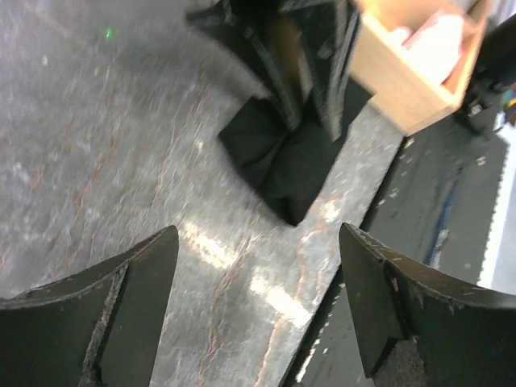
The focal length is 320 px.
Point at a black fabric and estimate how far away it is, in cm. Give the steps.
Position in the image: (285, 165)
Endpoints: (243, 106), (335, 160)
Size in the image = sqrt((335 - 243)^2 + (160 - 106)^2) = 107 px
Real size ≈ 7.2 cm
Distance from the camera = focal length * real size / size in the image = 320 * 7.2 / 107 = 21.5 cm
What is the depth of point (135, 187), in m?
0.177
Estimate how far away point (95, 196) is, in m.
0.167
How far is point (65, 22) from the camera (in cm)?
18.7
